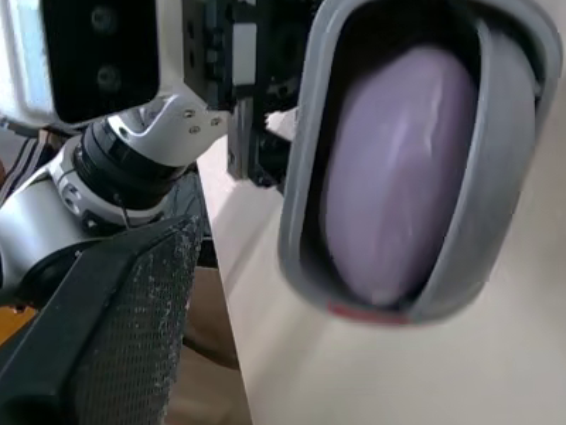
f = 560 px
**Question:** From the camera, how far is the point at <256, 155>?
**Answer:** 6.9in.

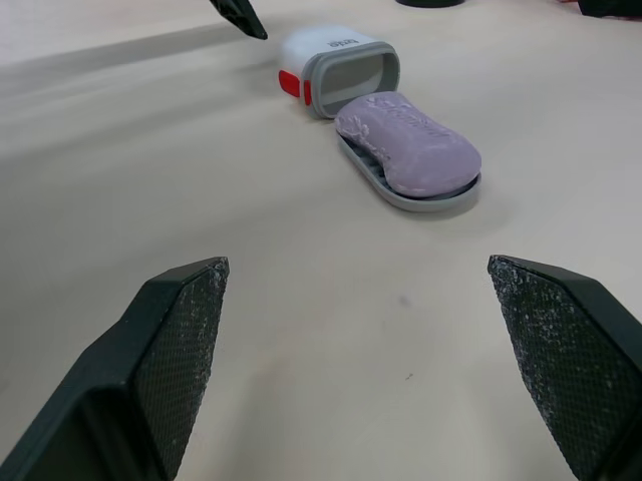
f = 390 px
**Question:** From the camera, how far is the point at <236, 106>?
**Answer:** 11.5in.

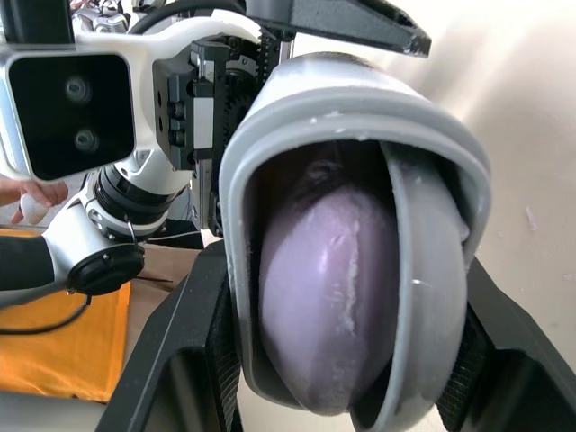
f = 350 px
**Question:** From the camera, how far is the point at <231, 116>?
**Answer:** 4.9in.

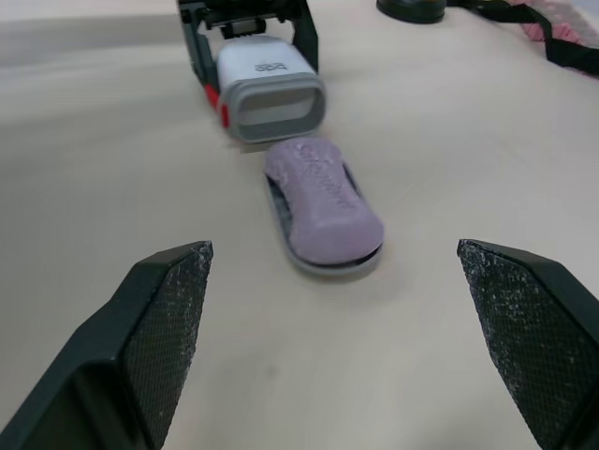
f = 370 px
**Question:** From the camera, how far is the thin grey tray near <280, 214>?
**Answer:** 7.9in.

